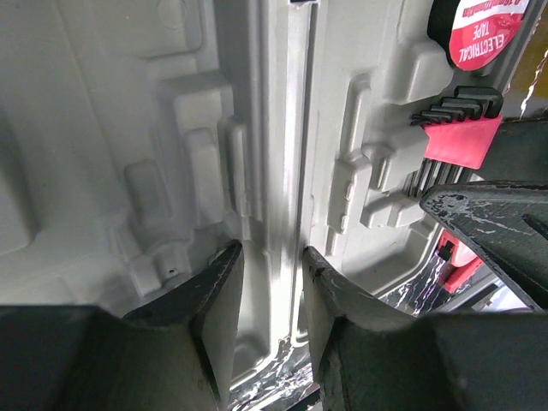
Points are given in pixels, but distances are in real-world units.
distance the point at <127, 305> to the point at <477, 77> - 7.6 in
the point at <256, 126> observed depth - 4.1 in
the point at <127, 305> observed depth - 5.1 in
the point at <288, 266> minus the point at <368, 22> depth - 1.3 in
depth at the point at <477, 77> - 6.5 in
distance camera to the point at <51, 293> - 4.4 in
the point at <220, 394> observed depth - 4.3 in
